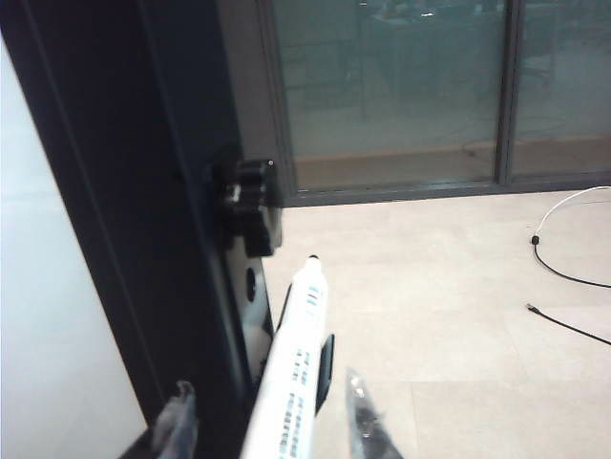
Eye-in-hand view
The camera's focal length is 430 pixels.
Prompt: how much do we shift the wrist sideways to center the fingers on the black knob at (243, 186)
I need it in inches.
Response: 0.2 in left

Prompt: Forward distance along the tool axis, fingertips to the black knob at (243, 186) (inches)?
Response: Around 0.7 in

Prompt: Homework: given the wrist camera view, must the robot's hand move up or down to point directly at the black knob at (243, 186)?
Response: Up

Prompt: For this frame, decide whether the end effector is aligned with the pen at (291, 373) to within 0.8 in. Write 1 for yes and 0 for no.
Response: 1

